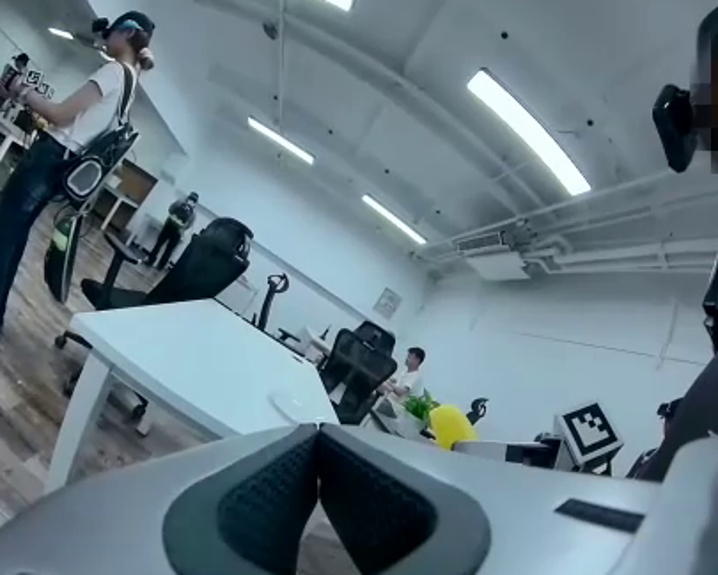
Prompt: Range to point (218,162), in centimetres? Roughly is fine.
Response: 455 cm

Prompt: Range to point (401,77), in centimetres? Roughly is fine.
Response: 241 cm

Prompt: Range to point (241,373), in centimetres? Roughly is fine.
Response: 60 cm

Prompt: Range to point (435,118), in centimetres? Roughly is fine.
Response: 274 cm

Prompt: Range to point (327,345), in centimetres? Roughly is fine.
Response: 257 cm

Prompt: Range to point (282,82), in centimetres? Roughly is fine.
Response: 304 cm

